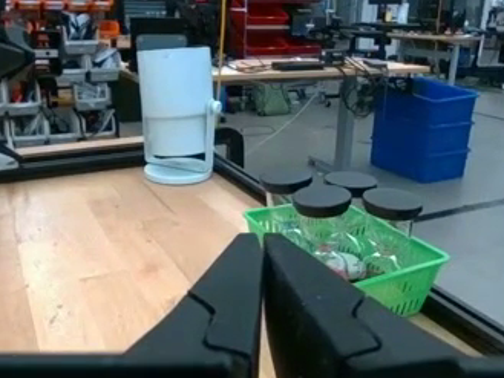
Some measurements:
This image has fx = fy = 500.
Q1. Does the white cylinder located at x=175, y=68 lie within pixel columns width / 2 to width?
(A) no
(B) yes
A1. A

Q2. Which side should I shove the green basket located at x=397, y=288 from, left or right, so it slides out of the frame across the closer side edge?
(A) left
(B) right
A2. A

